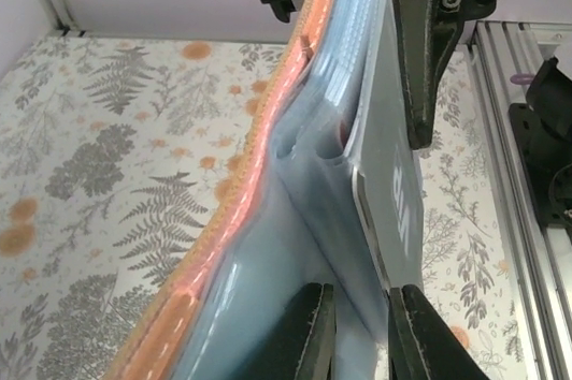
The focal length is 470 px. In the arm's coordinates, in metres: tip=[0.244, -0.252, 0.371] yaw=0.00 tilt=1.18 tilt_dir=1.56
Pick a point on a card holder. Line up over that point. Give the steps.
Card holder: pixel (240, 251)
Going straight down, the gripper lands at: (362, 310)
Offset right in the image ≈ -0.016 m
Offset up in the image ≈ -0.008 m (as if seen from straight overhead; perspective puts the point's pixel above the landing spot)
Image right, in the arm's axes = (cos(yaw), sin(yaw)) = (cos(0.00), sin(0.00)) = (1.000, 0.000)
Image up, in the arm's axes = (-sin(yaw), cos(yaw)) = (0.000, 1.000)
Move = offset right × image right + offset up × image up = -0.016 × (1.000, 0.000) + (-0.008) × (0.000, 1.000) = (-0.016, -0.008) m
Goal = tip + move = (0.244, -0.252) + (-0.016, -0.008) = (0.228, -0.260) m
Distance to move = √((-0.016)² + (-0.008)²) = 0.018 m
Already lined up (within 0.02 m)? 0.018 < 0.02, so yes
